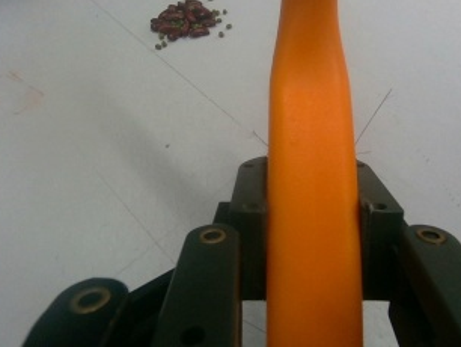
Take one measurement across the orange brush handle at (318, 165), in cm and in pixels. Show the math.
Physical span: about 2.3 cm
Endpoints: (267, 165), (356, 165)
Span in pixels = 356 - 267 = 89 px
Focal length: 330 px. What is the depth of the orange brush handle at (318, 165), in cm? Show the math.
Depth = focal length * physical span / span in pixels = 330 * 2.3 / 89 = 8.5 cm
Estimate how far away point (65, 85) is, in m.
0.246
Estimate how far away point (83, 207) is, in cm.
19.7
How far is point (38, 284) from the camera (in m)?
0.175
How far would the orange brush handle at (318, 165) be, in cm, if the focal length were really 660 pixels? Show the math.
Depth = focal length * physical span / span in pixels = 660 * 2.3 / 89 = 17.1 cm
